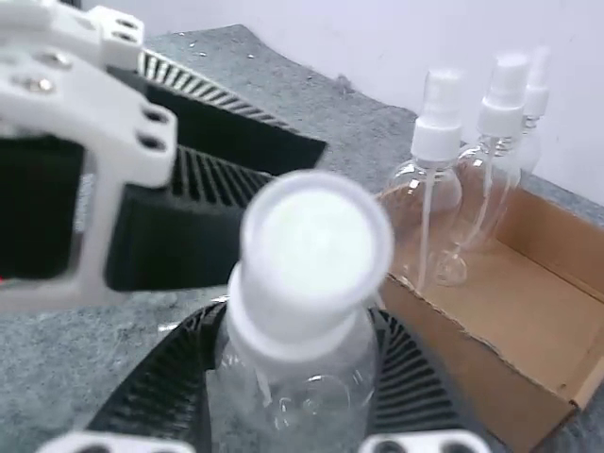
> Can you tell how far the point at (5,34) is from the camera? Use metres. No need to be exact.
0.08 metres
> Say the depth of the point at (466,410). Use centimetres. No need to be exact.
8 centimetres
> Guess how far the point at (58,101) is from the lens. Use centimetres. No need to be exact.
7 centimetres
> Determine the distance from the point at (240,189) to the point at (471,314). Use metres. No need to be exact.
0.23 metres
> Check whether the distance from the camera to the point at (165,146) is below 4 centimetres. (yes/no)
no
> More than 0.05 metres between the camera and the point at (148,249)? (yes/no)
yes
